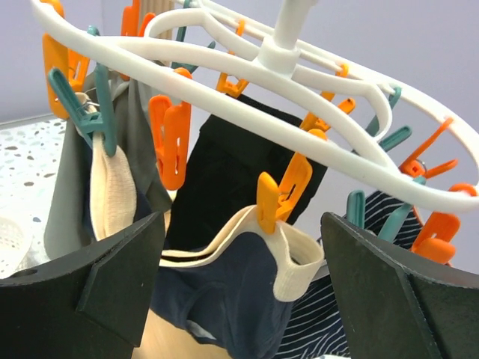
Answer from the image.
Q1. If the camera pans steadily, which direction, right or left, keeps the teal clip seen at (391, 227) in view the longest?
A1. right

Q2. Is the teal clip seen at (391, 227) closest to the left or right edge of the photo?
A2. right

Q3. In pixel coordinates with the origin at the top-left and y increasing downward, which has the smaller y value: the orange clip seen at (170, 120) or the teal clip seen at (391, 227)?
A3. the orange clip

